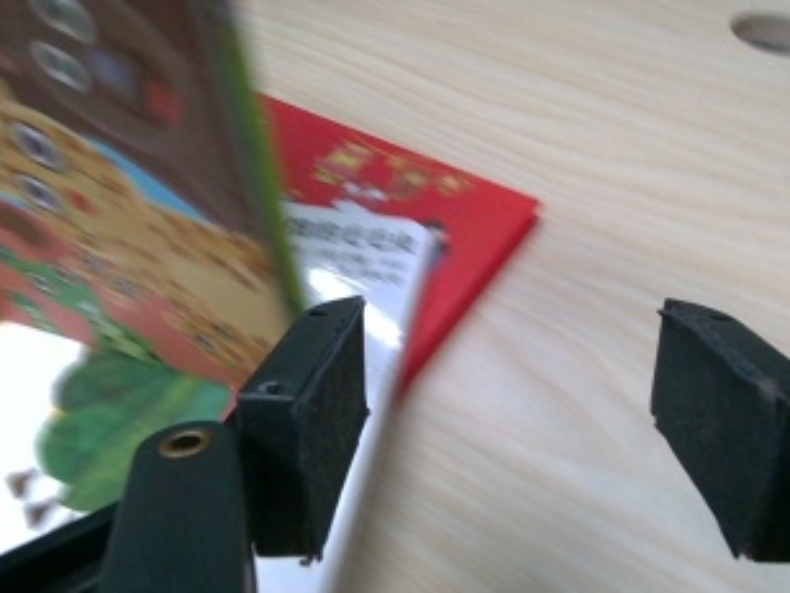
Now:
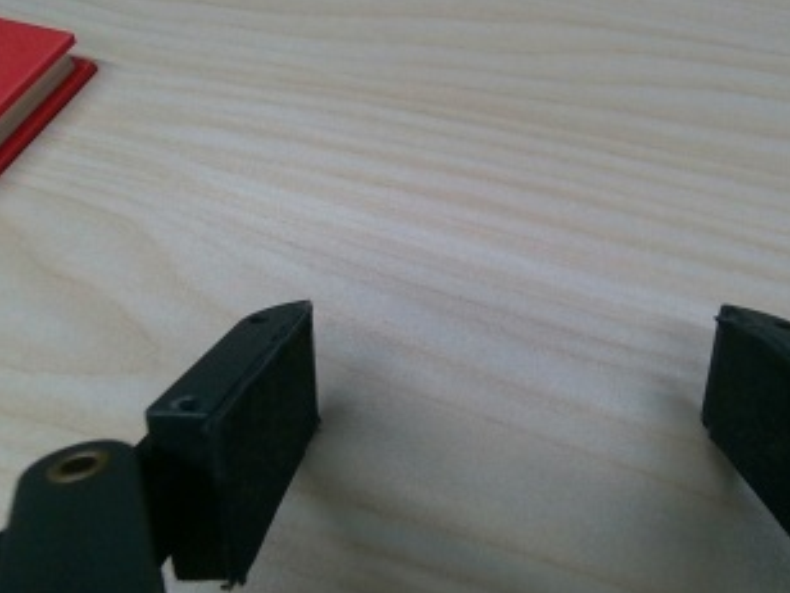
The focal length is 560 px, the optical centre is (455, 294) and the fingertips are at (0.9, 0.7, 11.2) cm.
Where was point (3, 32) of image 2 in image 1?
[492, 191]
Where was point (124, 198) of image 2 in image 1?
[574, 328]
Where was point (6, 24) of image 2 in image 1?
[492, 185]
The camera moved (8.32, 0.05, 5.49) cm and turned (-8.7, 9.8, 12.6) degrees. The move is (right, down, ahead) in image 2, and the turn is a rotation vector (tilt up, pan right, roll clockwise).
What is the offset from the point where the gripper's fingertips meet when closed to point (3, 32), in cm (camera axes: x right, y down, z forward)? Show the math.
Same point in image 1: (492, 191)
Lens distortion: small
With the camera's turn undone = (492, 191) rotated by (8.7, -9.8, -12.6) degrees = (362, 104)
Disparity in x = 362 − 3 = 359 px
Pixels from centre = 362 − 455 = -93 px
Depth = (focal length × move right − pixels from centre × move ahead) / disparity = (560 × 8.32 − (-93) × 5.49) / 359 = (4659.2 − (-510.57)) / 359 = 5169.77 / 359 = 14.4 cm
Right of the camera = (x − centre x) × depth / focal length = (3 − 455) × 14.4 / 560 = -11.6 cm
Down from the camera = (y − centre y) × depth / focal length = (32 − 294) × 14.4 / 560 = -6.7 cm
Offset = (right, down, depth) − fingertips = (-11.6, -6.7, 14.4) − (0.9, 0.7, 11.2) = (-12.5, -7.4, 3.2) cm
If I closed now, would that point be between the fingertips? no
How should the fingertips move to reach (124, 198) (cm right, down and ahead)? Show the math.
Same point in image 1: (574, 328)
Lens distortion: small
With the camera's turn undone = (574, 328) rotated by (8.7, -9.8, -12.6) degrees = (473, 227)
Disparity in x = 473 − 124 = 349 px
Pixels from centre = 473 − 455 = 18 px
Depth = (focal length × move right − pixels from centre × move ahead) / disparity = (560 × 8.32 − 18 × 5.49) / 349 = (4659.2 − 98.82) / 349 = 4560.38 / 349 = 13.1 cm
Right of the camera = (x − centre x) × depth / focal length = (124 − 455) × 13.1 / 560 = -7.7 cm
Down from the camera = (y − centre y) × depth / focal length = (198 − 294) × 13.1 / 560 = -2.2 cm
Offset = (right, down, depth) − fingertips = (-7.7, -2.2, 13.1) − (0.9, 0.7, 11.2) = (-8.6, -2.9, 1.9) cm
If I closed now, would that point be between the fingertips? no
